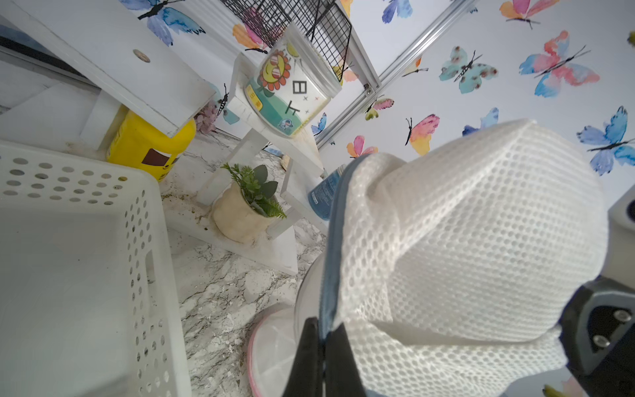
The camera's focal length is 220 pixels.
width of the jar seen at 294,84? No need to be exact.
~9 centimetres

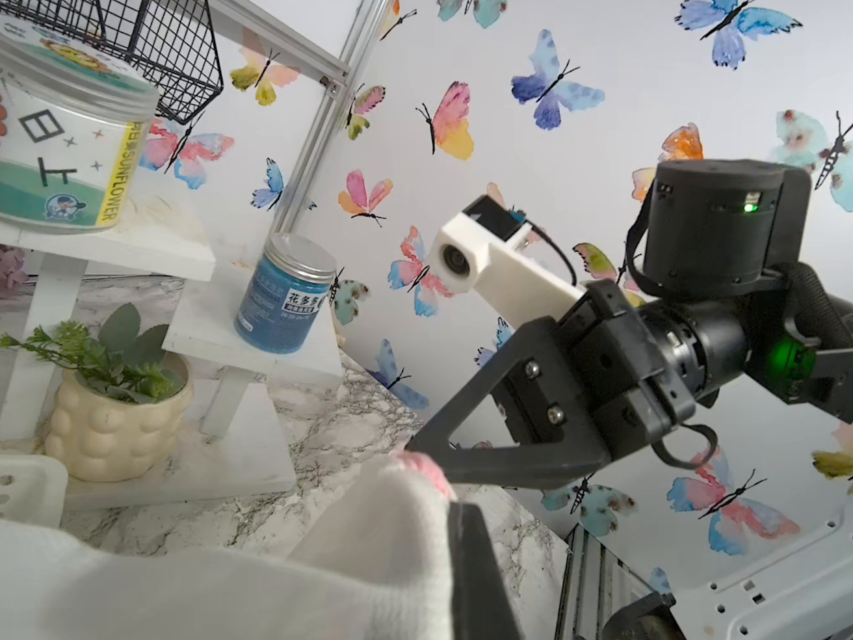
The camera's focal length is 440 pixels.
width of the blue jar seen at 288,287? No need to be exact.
~6 centimetres

